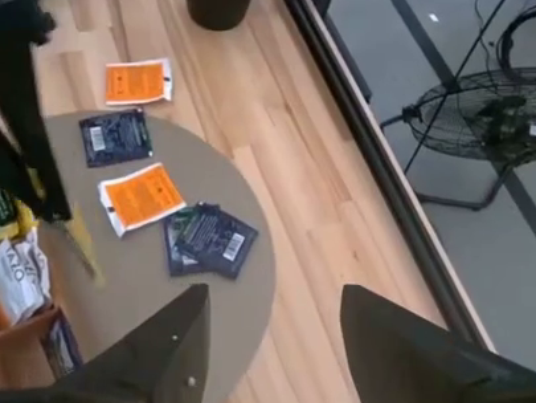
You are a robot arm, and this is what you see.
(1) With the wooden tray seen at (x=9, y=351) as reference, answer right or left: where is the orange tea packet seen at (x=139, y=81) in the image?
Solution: right
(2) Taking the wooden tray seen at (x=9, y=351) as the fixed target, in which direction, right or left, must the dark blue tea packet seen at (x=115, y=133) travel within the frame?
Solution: left
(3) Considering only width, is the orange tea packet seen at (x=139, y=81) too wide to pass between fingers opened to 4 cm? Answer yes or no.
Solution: Yes.
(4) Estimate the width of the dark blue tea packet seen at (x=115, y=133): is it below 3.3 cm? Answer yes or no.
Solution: No.
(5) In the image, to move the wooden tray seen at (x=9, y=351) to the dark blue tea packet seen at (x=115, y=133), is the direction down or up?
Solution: up
